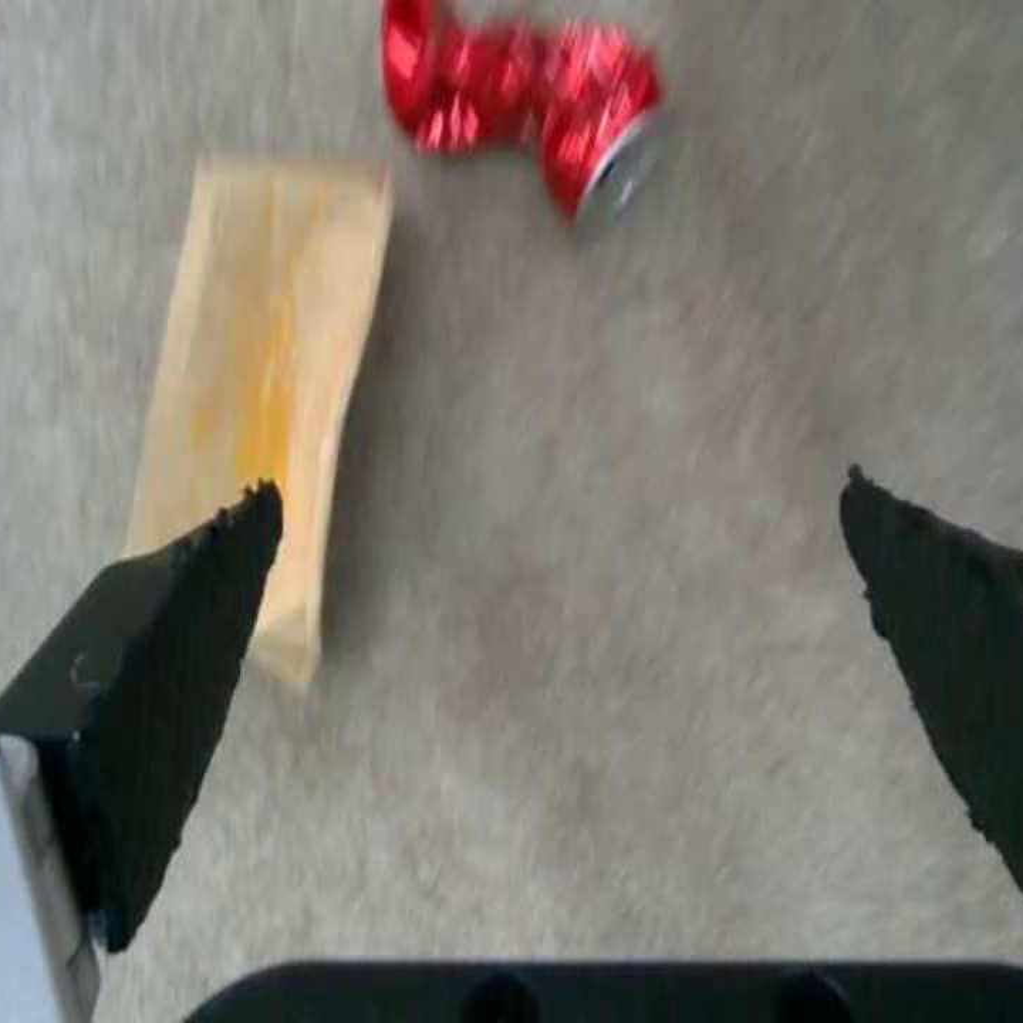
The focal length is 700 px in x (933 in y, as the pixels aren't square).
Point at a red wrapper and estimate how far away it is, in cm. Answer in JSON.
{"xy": [573, 94], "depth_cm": 27.4}
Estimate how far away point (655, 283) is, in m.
0.311
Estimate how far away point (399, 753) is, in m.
0.315
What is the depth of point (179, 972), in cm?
32.1
